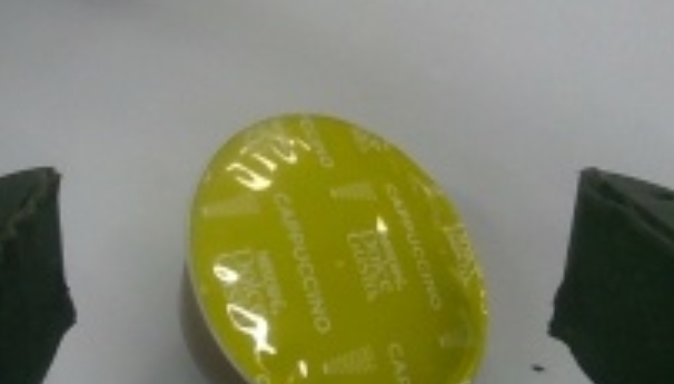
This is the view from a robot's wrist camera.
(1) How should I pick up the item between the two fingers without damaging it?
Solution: Hold it gently by its sides or rim and avoid pressing on the thin foil lid.
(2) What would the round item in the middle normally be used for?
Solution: Making a coffee drink in a machine.
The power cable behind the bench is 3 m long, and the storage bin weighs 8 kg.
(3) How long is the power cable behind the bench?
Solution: The power cable behind the bench is 3 m long.
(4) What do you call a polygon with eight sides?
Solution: A polygon with eight sides is called an octagon.
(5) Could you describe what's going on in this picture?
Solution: A pod with a shiny yellow-green printed lid sits tilted on a plain pale grey surface. Two dark gripper fingers come in from the left and right edges, one on each side of it, without touching it.
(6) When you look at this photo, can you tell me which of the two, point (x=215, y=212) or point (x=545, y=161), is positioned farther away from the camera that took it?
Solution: point (x=545, y=161)
